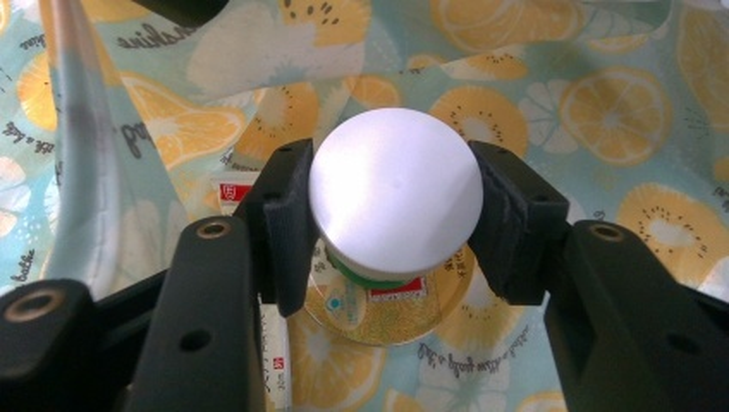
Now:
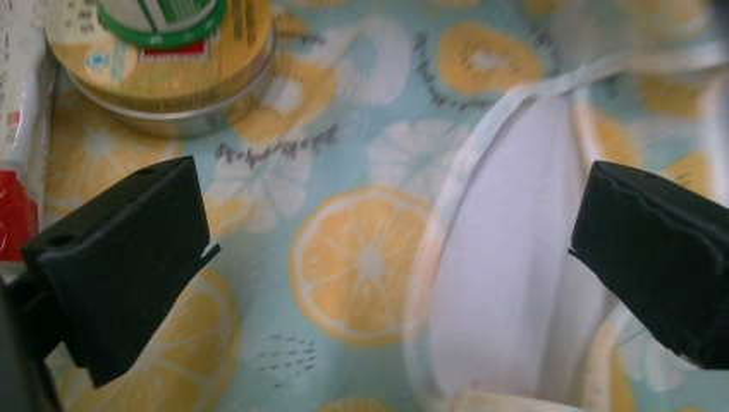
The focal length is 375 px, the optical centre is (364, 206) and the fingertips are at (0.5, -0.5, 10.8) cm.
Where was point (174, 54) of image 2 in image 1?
[396, 292]
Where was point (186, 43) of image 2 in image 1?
[407, 283]
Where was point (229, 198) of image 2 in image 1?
[441, 410]
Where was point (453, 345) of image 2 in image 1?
out of view
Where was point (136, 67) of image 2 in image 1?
[367, 309]
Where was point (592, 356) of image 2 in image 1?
out of view
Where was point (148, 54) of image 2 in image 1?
[375, 294]
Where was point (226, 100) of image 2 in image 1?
[437, 323]
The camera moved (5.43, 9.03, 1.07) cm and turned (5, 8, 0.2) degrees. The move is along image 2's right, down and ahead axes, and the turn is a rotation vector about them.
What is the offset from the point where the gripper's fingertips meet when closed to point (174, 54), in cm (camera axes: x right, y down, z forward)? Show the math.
In image 1: (396, 292)
Lens distortion: small
Without the rotation = (396, 292) rotated by (-5, -8, -0.2) degrees = (344, 327)
Disparity in y = 327 − 54 = 273 px
Pixels from centre = 327 − 206 = 121 px
Depth = (focal length × move down − pixels from centre × move ahead) ÷ disparity = (375 × 9.03 − 121 × 1.07) ÷ 273 = (3386.25 − 129.47) ÷ 273 = 3256.78 ÷ 273 = 11.9 cm
Right of the camera = (x − centre x) × depth ÷ focal length = (174 − 364) × 11.9 ÷ 375 = -6.0 cm
Down from the camera = (y − centre y) × depth ÷ focal length = (54 − 206) × 11.9 ÷ 375 = -4.8 cm
Offset = (right, down, depth) − fingertips = (-6.0, -4.8, 11.9) − (0.5, -0.5, 10.8) = (-6.5, -4.3, 1.1) cm
If I closed now, would that point be between the fingertips? no
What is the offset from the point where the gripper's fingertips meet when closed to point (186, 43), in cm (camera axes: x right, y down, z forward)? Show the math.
In image 1: (407, 283)
Lens distortion: small
Without the rotation = (407, 283) rotated by (-5, -8, -0.2) degrees = (355, 317)
Disparity in y = 317 − 43 = 274 px
Pixels from centre = 317 − 206 = 111 px
Depth = (focal length × move down − pixels from centre × move ahead) ÷ disparity = (375 × 9.03 − 111 × 1.07) ÷ 274 = (3386.25 − 118.77) ÷ 274 = 3267.48 ÷ 274 = 11.9 cm
Right of the camera = (x − centre x) × depth ÷ focal length = (186 − 364) × 11.9 ÷ 375 = -5.6 cm
Down from the camera = (y − centre y) × depth ÷ focal length = (43 − 206) × 11.9 ÷ 375 = -5.2 cm
Offset = (right, down, depth) − fingertips = (-5.6, -5.2, 11.9) − (0.5, -0.5, 10.8) = (-6.1, -4.7, 1.1) cm
If I closed now, would that point be between the fingertips? no
